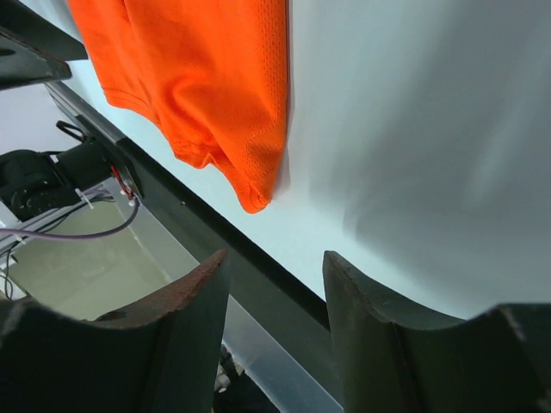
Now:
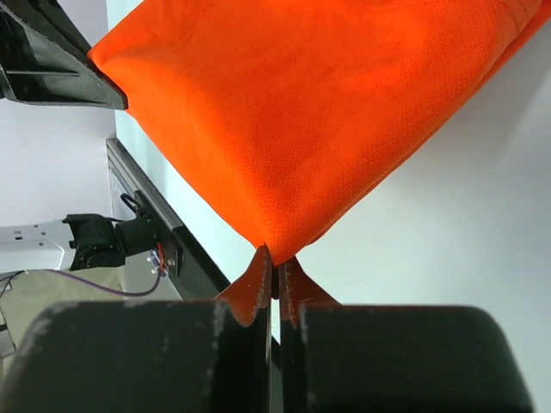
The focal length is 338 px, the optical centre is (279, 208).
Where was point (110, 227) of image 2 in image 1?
[48, 162]
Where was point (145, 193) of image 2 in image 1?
[83, 112]
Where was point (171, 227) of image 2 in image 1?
[115, 141]
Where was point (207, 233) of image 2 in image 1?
[140, 128]
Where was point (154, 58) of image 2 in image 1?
out of view
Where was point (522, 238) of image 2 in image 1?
out of view
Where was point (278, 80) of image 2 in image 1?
out of view
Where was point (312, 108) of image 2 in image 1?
out of view
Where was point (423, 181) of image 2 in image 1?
out of view
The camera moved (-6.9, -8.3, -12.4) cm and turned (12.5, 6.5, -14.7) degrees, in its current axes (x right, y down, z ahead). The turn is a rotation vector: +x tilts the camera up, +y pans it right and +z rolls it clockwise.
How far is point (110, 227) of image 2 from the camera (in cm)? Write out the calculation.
In image 1: (48, 162)
Lens distortion: small
Corrected for the turn = (48, 162) rotated by (-12.5, -6.5, 14.7) degrees = (6, 169)
Parallax in x = 6 − 110 = -104 px
Pixels from centre = 6 − 279 = -273 px
Depth = (focal length × move right − pixels from centre × move ahead) / parallax = (338 × (-6.9) − (-273) × (-12.4)) / (-104) = (-2332.2 − 3385.2) / (-104) = -5717.4 / (-104) = 55.0 cm
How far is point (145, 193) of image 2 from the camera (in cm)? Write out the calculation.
In image 1: (83, 112)
Lens distortion: small
Corrected for the turn = (83, 112) rotated by (-12.5, -6.5, 14.7) degrees = (64, 132)
Parallax in x = 64 − 145 = -81 px
Pixels from centre = 64 − 279 = -215 px
Depth = (focal length × move right − pixels from centre × move ahead) / parallax = (338 × (-6.9) − (-215) × (-12.4)) / (-81) = (-2332.2 − 2666) / (-81) = -4998.2 / (-81) = 61.7 cm
